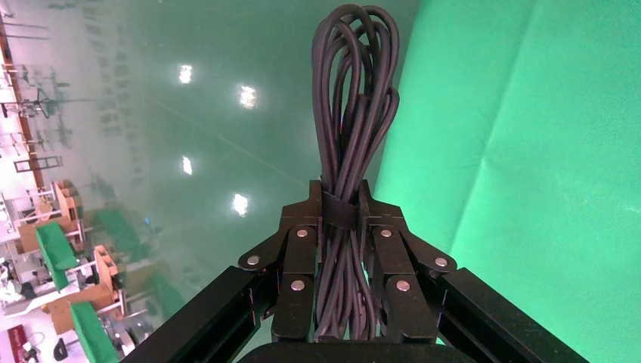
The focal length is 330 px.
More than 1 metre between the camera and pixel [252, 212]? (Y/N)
N
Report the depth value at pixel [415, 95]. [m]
Roughly 0.363 metres.
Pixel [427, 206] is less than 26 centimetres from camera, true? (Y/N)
N
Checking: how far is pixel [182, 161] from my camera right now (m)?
About 0.766 metres from the camera.
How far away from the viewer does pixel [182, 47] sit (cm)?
It's roughly 63.5 centimetres from the lens.
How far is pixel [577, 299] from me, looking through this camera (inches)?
It's 12.4 inches away.
